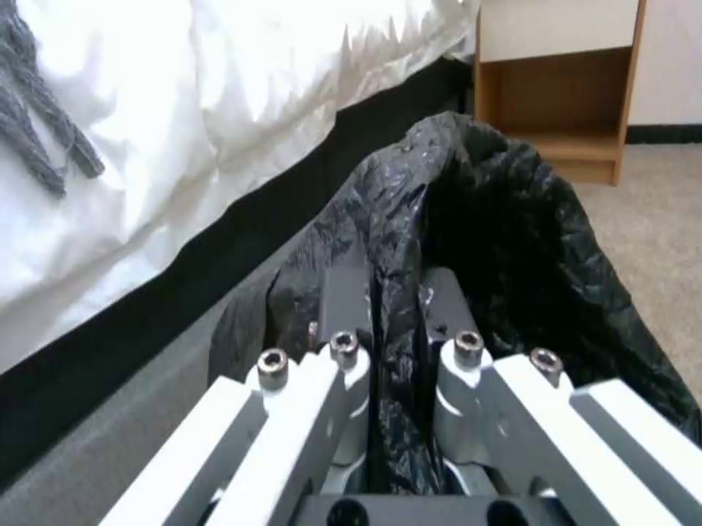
The camera is separated from the surface at x=235, y=149 by 41 centimetres.
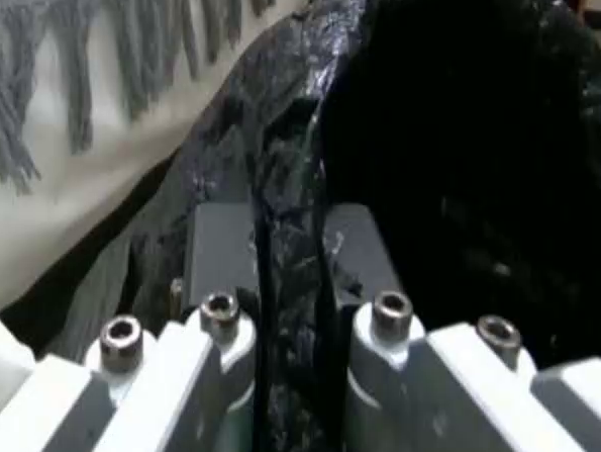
The camera is separated from the surface at x=405, y=411 by 9 centimetres.
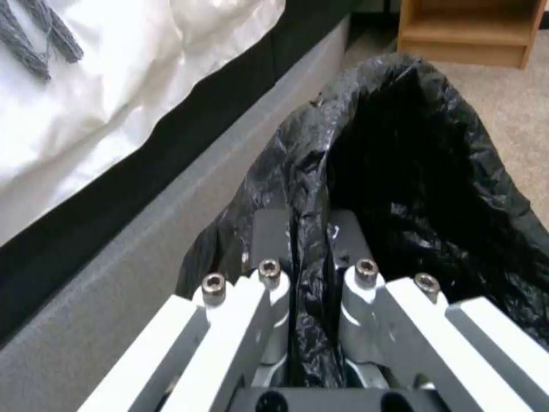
The camera is separated from the surface at x=506, y=255 by 15 centimetres.
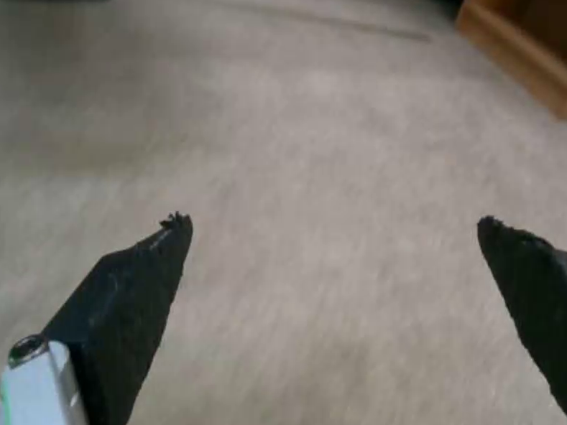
The camera is separated from the surface at x=29, y=123 by 34 centimetres.
